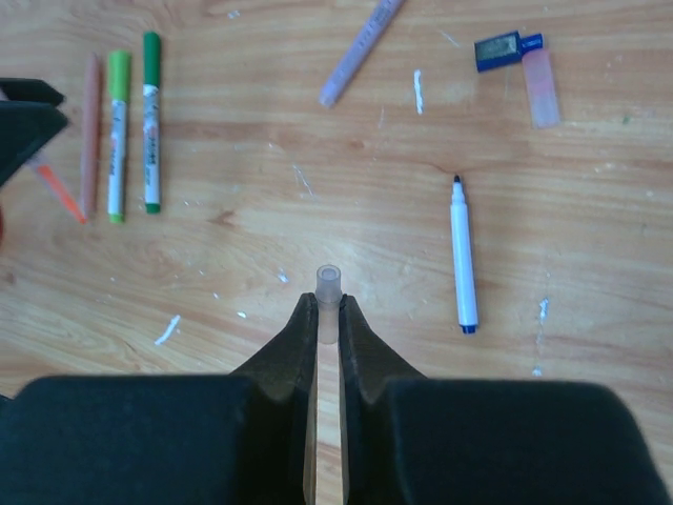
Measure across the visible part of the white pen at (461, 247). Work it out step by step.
Actual size ≈ 8.7 cm
Edge pixels: (456, 176), (469, 334)
Size in the image = sqrt((469 - 456)^2 + (334 - 176)^2) = 159 px
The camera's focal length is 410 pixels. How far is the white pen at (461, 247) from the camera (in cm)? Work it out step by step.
Distance from the camera = focal length * actual size / size in the image = 410 * 8.7 / 159 = 22.4 cm
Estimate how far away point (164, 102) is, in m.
0.32
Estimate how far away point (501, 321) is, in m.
0.22
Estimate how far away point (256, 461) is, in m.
0.03
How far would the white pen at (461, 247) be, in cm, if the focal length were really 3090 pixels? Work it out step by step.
Distance from the camera = focal length * actual size / size in the image = 3090 * 8.7 / 159 = 169.1 cm
